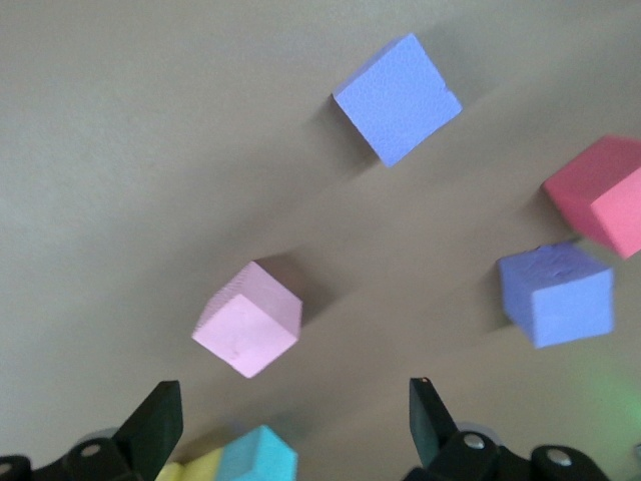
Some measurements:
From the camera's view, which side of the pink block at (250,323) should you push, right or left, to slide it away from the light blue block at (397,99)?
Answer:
Right
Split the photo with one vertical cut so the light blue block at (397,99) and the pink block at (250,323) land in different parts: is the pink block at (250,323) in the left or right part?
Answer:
Left
